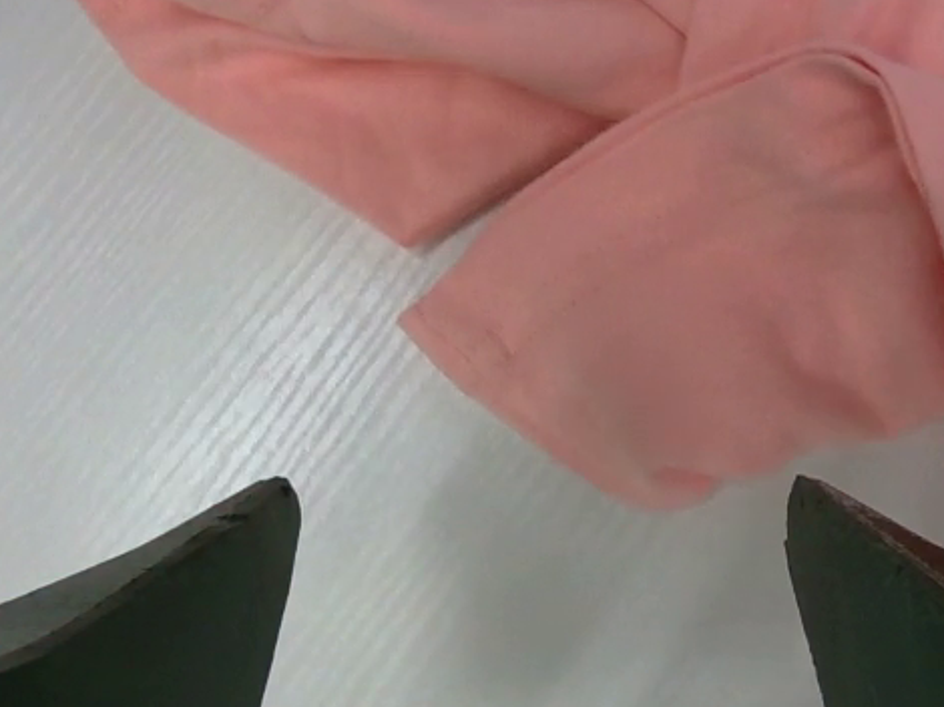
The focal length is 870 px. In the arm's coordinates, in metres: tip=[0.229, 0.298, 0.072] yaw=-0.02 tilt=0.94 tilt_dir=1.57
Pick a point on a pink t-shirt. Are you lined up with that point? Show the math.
Pink t-shirt: at (746, 296)
Spot straight below the gripper: (550, 484)
Offset right in the image ≈ 0.046 m
Offset up in the image ≈ 0.045 m
Image right, in the arm's axes = (cos(yaw), sin(yaw)) = (cos(-0.02), sin(-0.02)) = (1.000, -0.020)
Image up, in the arm's axes = (-sin(yaw), cos(yaw)) = (0.020, 1.000)
Move = offset right × image right + offset up × image up = 0.046 × (1.000, -0.020) + 0.045 × (0.020, 1.000) = (0.047, 0.044) m
New position = tip + move = (0.229, 0.298) + (0.047, 0.044) = (0.276, 0.342) m
Distance to move = √(0.047² + 0.044²) = 0.064 m
Lined up (within 0.02 m)? 0.064 ≥ 0.02, so no
